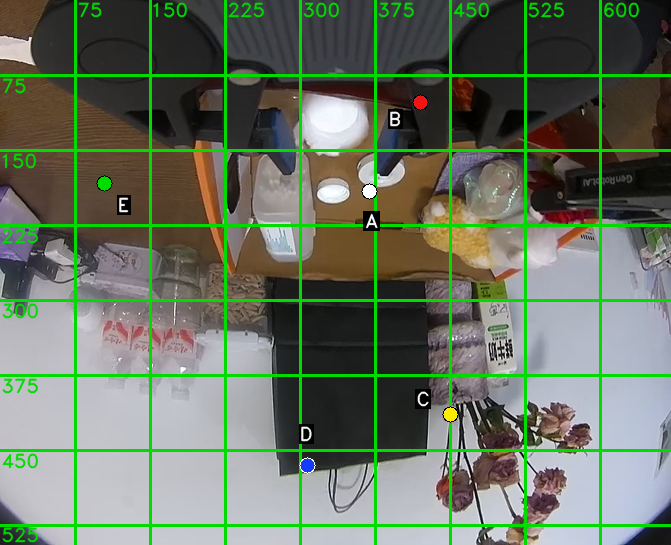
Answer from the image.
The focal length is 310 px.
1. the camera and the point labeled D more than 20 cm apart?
Yes
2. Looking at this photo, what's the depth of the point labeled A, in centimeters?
30.7 cm
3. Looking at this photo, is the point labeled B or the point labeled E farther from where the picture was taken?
The point labeled E
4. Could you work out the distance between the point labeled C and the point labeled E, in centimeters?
59.6 cm
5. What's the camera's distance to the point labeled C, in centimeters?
44.4 cm
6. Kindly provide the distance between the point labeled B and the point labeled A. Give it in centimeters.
24.1 cm
